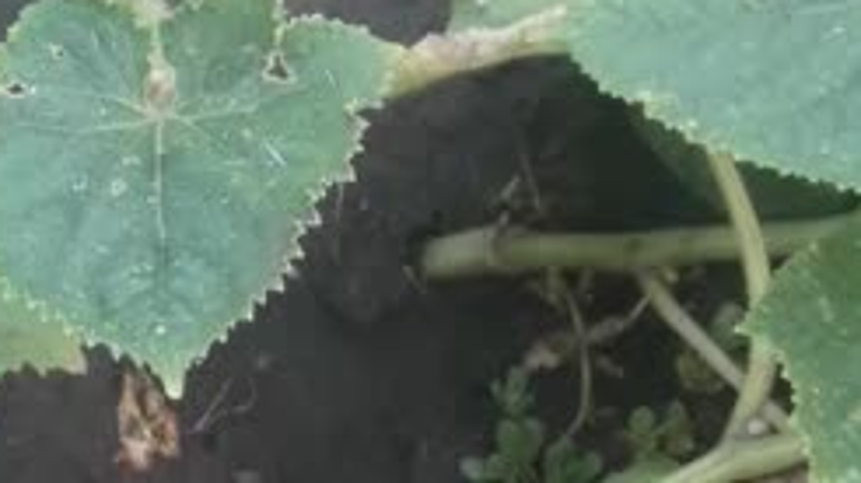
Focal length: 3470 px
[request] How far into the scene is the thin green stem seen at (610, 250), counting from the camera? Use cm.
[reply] approximately 99.5 centimeters
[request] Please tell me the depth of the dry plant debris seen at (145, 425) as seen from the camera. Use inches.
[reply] approximately 39.1 inches
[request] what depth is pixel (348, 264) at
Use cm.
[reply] approximately 102.5 centimeters
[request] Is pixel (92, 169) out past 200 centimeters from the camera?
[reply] nope
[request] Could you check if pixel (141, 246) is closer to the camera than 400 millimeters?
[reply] nope
